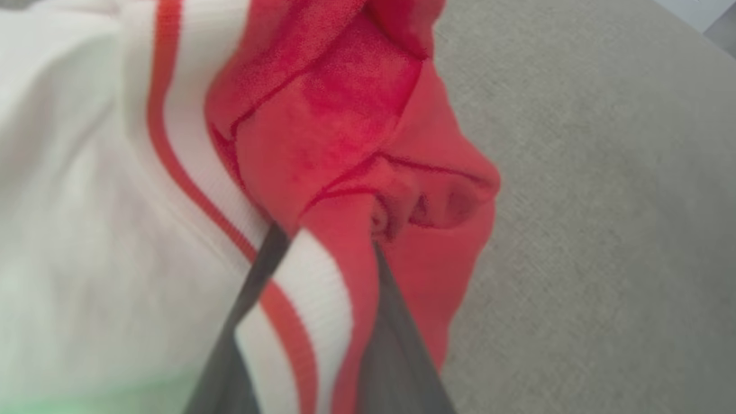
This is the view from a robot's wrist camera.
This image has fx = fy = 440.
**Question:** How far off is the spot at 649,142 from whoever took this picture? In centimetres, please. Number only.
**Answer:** 26.9

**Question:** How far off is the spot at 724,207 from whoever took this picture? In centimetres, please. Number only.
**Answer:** 26.4

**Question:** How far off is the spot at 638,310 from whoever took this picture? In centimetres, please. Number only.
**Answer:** 20.0

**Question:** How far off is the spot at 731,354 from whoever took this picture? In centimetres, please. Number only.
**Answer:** 21.0

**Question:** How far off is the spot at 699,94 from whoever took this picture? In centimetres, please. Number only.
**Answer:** 32.2

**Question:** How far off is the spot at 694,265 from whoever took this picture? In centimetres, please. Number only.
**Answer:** 22.9

